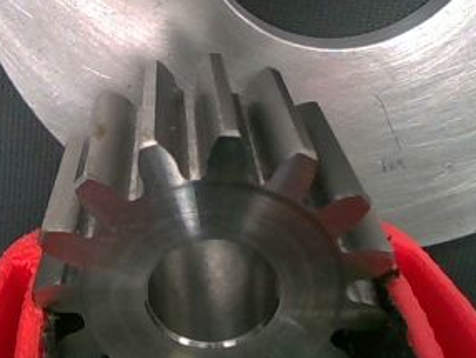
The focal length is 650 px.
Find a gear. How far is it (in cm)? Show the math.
Position in the image: (213, 240)
Edges: (84, 320), (346, 162)
Apparent size = sqrt((346 - 84)^2 + (320 - 162)^2) = 306 px
Physical size ≈ 3.7 cm
Distance from the camera = focal length * physical size / apparent size = 650 * 3.7 / 306 = 7.9 cm
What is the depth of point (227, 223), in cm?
7.2
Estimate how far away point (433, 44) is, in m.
0.113
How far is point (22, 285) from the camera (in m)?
0.083
